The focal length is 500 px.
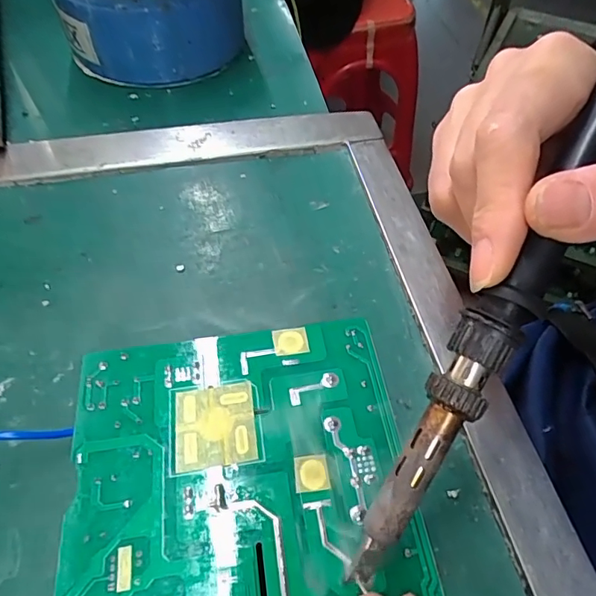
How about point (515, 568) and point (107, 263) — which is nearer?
point (515, 568)

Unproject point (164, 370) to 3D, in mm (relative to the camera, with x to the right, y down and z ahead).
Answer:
(-51, 28, 195)

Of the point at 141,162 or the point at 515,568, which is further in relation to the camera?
the point at 141,162

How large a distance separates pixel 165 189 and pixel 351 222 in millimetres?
108

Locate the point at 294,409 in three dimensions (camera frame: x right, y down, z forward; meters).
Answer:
(-0.001, 0.042, 0.187)

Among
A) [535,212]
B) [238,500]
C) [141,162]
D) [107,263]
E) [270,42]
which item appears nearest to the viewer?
[535,212]

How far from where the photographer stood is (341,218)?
0.271m

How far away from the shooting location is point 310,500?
0.168 meters

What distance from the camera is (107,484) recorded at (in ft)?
0.562

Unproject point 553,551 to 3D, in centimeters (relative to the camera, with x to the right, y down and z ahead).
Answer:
(9.0, 8.9, 17.1)

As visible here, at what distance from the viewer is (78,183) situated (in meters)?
0.287

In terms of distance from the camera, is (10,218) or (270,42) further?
(270,42)

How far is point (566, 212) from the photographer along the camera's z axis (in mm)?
131

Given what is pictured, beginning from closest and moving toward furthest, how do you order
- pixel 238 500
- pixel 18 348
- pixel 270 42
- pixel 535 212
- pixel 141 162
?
pixel 535 212 → pixel 238 500 → pixel 18 348 → pixel 141 162 → pixel 270 42

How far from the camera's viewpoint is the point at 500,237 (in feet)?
0.456

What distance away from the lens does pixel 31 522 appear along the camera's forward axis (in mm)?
187

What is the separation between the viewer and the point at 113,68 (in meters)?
0.329

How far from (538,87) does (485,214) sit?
0.042 metres

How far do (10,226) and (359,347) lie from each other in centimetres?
19.8

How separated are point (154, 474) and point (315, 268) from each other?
0.408 feet

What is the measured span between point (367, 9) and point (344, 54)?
0.097 meters

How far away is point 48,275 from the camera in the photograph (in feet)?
0.824
